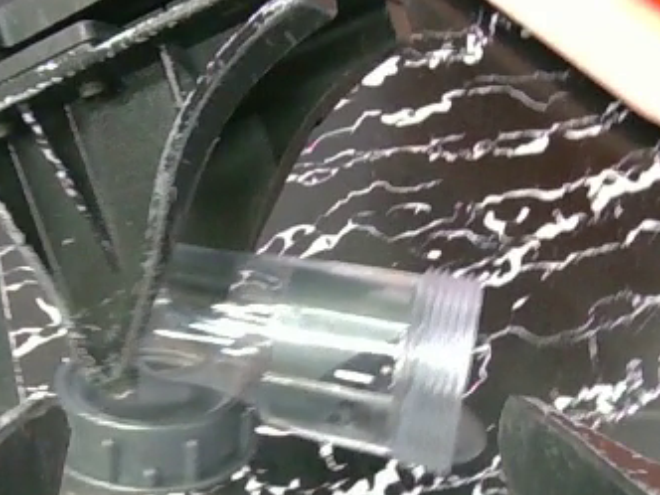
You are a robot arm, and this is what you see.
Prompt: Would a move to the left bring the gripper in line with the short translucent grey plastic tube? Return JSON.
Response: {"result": false}

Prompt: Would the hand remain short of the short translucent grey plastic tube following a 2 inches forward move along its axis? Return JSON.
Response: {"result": false}

